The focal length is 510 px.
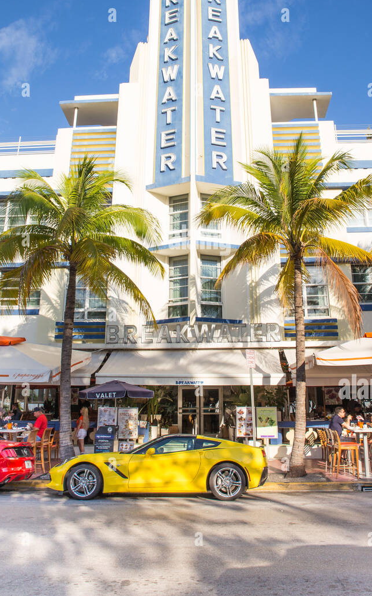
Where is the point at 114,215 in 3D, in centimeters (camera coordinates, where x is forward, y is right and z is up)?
(1526, -214, 248)

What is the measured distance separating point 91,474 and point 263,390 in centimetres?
1026

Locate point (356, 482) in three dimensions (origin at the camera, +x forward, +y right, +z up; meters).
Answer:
(12.12, 3.99, -4.31)

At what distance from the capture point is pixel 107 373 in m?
16.8

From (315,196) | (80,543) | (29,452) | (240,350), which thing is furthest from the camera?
(240,350)

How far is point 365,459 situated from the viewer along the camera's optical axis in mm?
12666

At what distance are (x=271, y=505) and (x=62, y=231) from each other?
849cm

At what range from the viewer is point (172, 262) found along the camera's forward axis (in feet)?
74.0

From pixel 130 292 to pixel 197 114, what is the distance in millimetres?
9275

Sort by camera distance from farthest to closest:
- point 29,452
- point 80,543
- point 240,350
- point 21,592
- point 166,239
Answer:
point 166,239 → point 240,350 → point 29,452 → point 80,543 → point 21,592

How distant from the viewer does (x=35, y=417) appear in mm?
19139

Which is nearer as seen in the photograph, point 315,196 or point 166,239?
point 315,196

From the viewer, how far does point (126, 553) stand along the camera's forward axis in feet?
21.6

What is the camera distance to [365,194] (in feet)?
45.1

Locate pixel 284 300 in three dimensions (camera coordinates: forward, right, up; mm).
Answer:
(17141, 3315, -71)

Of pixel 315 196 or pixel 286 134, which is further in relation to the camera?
pixel 286 134

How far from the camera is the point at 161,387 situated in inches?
776

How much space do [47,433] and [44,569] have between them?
10.5 m

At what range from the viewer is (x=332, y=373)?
17.6 metres

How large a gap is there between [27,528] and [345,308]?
9901 mm

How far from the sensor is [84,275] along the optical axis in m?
15.7

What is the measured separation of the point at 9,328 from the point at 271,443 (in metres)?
12.0

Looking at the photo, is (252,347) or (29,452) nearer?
(29,452)
